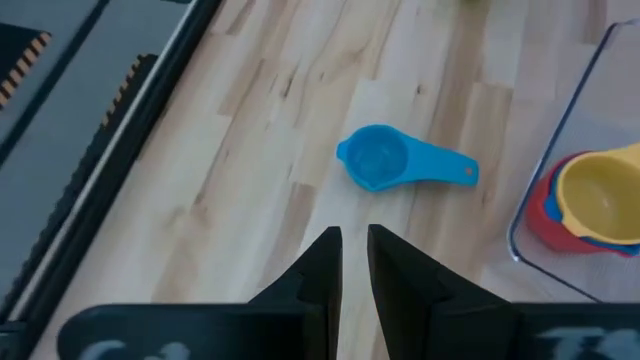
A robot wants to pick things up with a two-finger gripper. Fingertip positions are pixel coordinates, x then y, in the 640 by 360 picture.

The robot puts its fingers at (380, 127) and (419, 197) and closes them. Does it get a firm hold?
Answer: Yes

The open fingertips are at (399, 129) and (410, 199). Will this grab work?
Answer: Yes

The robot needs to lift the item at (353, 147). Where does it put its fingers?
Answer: [[412, 129], [431, 208]]

